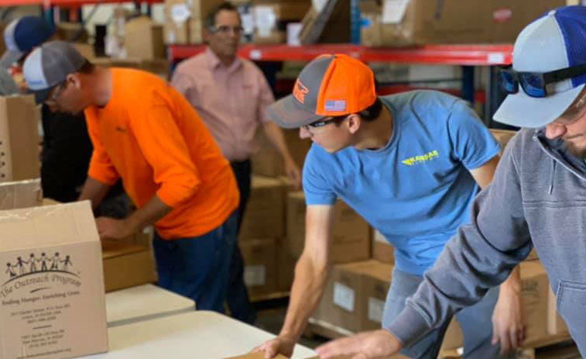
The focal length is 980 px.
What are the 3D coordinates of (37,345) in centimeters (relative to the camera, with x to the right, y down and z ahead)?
(-64, 41, 244)

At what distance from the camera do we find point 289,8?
5.38m

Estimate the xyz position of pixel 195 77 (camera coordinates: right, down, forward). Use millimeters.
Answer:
(-505, -529, 5090)

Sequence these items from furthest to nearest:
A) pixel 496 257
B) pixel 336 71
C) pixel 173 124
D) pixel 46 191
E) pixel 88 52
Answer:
1. pixel 88 52
2. pixel 46 191
3. pixel 173 124
4. pixel 336 71
5. pixel 496 257

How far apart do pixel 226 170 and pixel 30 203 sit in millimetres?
860

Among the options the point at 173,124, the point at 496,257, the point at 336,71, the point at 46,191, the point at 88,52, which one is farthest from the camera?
the point at 88,52

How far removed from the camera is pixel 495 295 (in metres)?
2.63

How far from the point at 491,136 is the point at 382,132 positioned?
27cm

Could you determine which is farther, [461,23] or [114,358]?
[461,23]

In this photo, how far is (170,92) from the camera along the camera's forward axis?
3.27 metres

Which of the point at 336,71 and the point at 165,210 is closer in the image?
the point at 336,71

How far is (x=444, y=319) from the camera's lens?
79.4 inches

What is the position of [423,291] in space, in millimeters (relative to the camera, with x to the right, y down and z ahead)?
(267, 228, 2011)

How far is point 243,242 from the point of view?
5.19 metres

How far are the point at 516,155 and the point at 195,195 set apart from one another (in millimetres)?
1765

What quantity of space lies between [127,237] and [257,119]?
1991mm

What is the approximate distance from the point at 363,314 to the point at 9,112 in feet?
6.86

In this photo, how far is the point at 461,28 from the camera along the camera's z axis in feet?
14.4

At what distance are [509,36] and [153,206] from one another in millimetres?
2143

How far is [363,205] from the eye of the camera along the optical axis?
2649mm

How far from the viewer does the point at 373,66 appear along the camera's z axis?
6870 mm

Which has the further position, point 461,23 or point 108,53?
point 108,53

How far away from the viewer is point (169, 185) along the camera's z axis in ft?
10.2
